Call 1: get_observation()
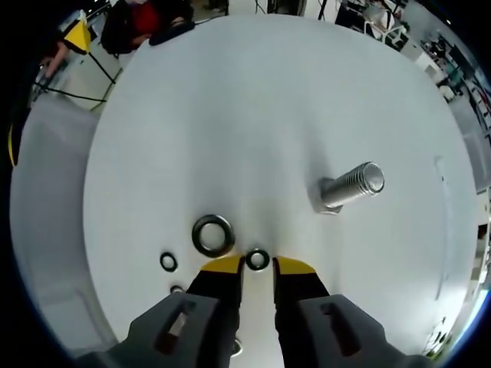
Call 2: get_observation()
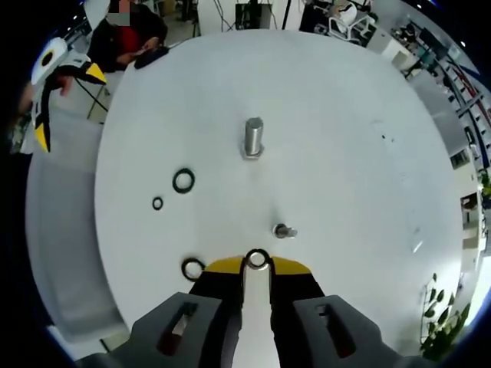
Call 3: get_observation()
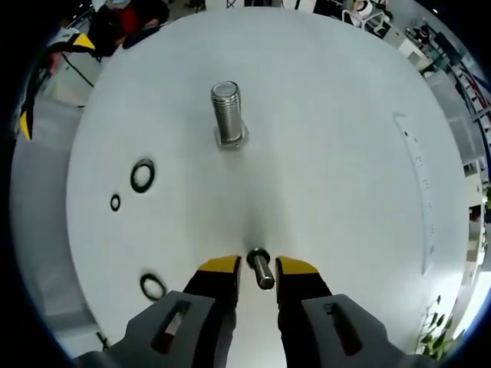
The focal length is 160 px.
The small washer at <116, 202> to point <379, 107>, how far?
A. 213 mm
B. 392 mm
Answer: B
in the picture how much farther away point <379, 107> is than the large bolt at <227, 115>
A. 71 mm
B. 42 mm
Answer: A
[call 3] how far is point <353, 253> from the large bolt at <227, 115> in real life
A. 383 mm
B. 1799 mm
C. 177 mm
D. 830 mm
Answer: C
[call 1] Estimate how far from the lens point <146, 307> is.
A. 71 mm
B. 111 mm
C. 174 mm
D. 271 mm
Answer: B
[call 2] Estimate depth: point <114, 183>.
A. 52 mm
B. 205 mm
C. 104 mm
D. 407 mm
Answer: B
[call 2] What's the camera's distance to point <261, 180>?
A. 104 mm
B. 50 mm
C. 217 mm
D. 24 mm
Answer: C
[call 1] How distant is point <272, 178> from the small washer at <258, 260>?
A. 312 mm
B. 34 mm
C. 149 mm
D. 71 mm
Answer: D
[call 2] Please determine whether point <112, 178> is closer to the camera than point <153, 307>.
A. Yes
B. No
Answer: B
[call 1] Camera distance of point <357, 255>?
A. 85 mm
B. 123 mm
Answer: B
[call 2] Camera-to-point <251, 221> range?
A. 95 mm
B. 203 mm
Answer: B
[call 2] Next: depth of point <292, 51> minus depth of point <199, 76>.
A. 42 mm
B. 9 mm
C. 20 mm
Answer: A
